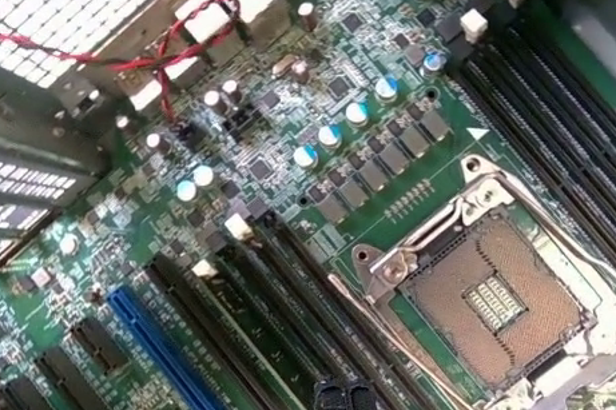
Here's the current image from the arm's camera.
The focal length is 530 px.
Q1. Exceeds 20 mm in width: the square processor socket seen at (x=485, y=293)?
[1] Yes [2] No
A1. [1]

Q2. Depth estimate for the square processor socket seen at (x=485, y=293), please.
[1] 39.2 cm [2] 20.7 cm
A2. [2]

